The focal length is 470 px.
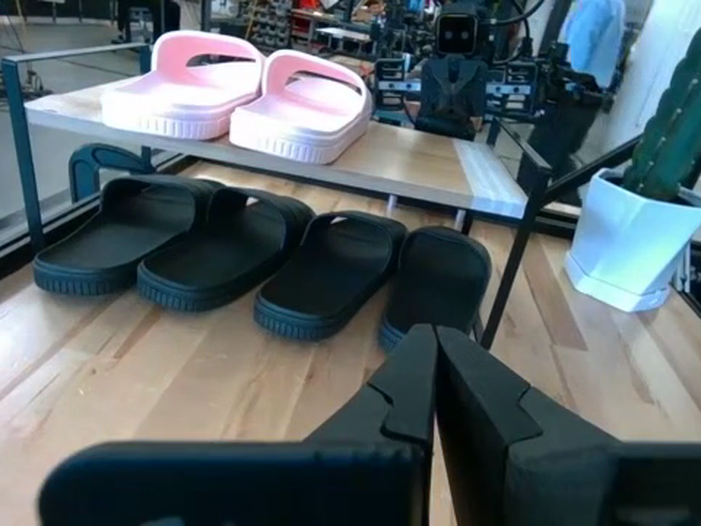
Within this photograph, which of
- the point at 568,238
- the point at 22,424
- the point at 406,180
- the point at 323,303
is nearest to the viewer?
the point at 22,424

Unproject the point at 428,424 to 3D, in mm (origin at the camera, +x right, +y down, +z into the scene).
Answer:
(10, 21, 62)

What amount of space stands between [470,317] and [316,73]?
285 mm

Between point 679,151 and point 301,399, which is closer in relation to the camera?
point 301,399

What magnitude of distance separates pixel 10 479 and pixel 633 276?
58.8 cm

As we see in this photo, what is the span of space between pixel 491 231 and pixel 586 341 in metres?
0.26

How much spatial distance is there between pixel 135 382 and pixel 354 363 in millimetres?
159

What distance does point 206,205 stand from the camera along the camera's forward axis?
1.691 ft

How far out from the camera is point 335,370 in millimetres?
379

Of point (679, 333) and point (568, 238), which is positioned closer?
point (679, 333)

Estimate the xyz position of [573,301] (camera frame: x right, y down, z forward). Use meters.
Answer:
(0.266, 0.046, 0.540)

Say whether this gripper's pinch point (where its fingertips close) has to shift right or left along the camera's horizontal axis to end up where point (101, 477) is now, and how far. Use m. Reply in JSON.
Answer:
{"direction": "left", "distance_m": 0.040}

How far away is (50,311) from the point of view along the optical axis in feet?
1.28

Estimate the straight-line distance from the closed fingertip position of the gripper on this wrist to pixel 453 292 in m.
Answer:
0.37

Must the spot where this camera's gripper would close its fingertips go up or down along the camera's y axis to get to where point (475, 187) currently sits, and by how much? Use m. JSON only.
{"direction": "up", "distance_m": 0.081}

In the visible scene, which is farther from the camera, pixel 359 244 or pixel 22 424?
pixel 359 244

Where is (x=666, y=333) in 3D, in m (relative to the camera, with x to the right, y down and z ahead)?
(0.366, 0.082, 0.510)

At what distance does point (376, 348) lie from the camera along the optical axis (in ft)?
1.35

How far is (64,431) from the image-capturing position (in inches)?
11.77

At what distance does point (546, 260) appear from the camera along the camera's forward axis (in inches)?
24.72

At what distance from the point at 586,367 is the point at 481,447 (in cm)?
42.4

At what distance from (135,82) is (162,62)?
0.185 ft

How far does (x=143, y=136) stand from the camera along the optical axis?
0.37 m

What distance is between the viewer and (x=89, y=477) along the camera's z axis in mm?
36

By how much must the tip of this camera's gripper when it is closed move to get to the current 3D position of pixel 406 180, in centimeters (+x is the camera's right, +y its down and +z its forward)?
(2.3, -8.4, 25.9)

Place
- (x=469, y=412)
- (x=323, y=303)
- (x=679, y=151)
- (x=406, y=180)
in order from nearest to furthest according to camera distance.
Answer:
(x=469, y=412)
(x=406, y=180)
(x=323, y=303)
(x=679, y=151)

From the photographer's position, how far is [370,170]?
0.37 m
